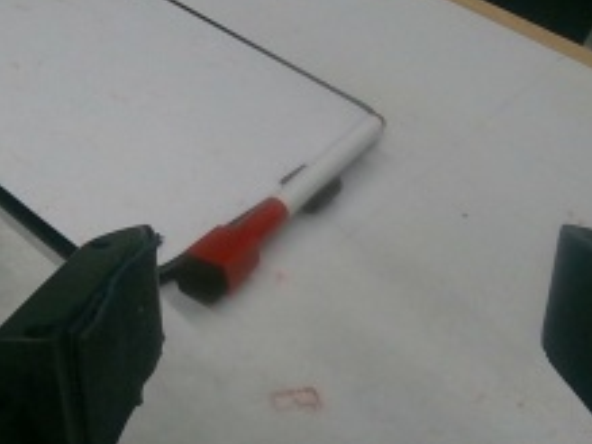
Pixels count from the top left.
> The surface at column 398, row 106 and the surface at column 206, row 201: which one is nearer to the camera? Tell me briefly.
The surface at column 206, row 201 is the nearer one.
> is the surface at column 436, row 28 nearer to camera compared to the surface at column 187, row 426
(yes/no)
No.
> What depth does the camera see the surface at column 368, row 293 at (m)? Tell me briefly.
Around 0.197 m.
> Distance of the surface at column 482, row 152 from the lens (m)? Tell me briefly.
It's 0.284 m away.
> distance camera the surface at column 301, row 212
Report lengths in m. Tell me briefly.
0.223 m from the camera.
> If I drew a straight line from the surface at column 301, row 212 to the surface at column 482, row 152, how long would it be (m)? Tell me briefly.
Roughly 0.112 m.
